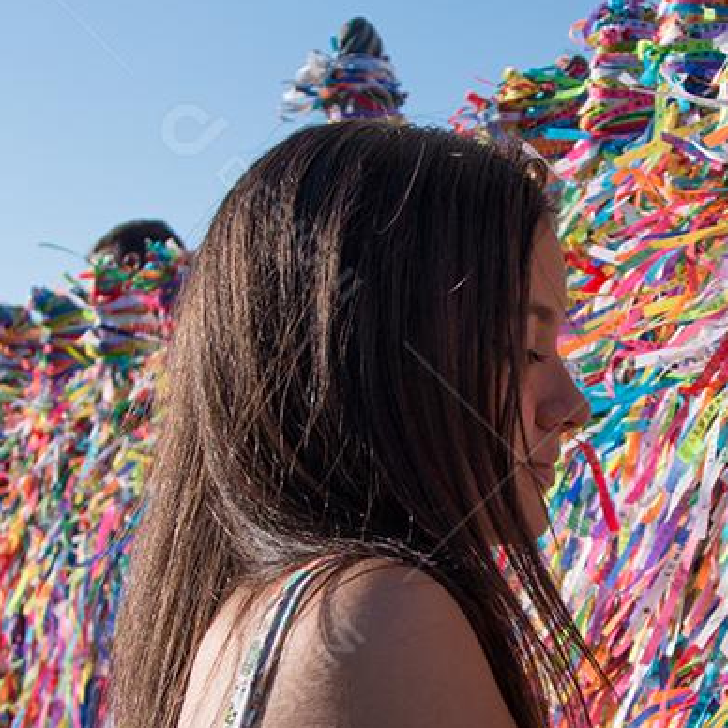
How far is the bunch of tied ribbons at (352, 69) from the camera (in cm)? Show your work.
Edge pixels: (284, 95), (406, 94)
Actual span ≈ 24.2 cm
Apparent span = √((406 − 284)² + (95 − 94)²) = 122 px
Focal length ≈ 1760 px
Distance = focal length × actual span ÷ apparent span = 1760 × 24.2 ÷ 122 = 349.1 cm
